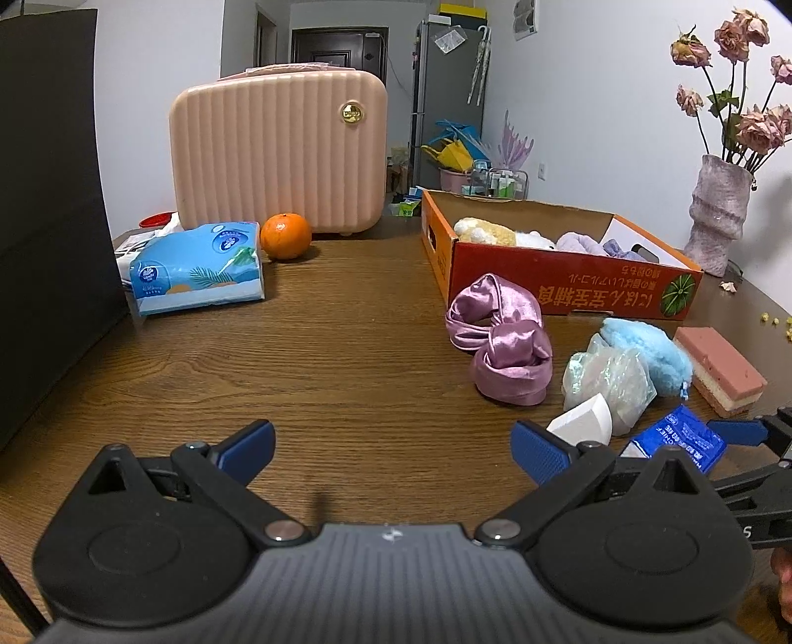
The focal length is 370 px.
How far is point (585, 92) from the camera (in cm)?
121.4
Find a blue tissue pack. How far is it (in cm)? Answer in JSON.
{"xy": [207, 264], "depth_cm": 30.9}
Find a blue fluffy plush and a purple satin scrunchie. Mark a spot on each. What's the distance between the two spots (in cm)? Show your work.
Blue fluffy plush: pixel (669, 365), depth: about 20.9 cm
Purple satin scrunchie: pixel (513, 360), depth: about 21.8 cm
Offset across the image: about 12.3 cm
Depth offset = 21.8 - 20.9 = 0.9 cm
Straight-line distance = sqrt(offset across the image^2 + depth offset^2) = sqrt(12.3^2 + 0.9^2) = 12.3 cm
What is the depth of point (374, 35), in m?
3.43
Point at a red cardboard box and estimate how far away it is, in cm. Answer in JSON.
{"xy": [568, 283], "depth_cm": 32.6}
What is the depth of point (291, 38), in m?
3.34
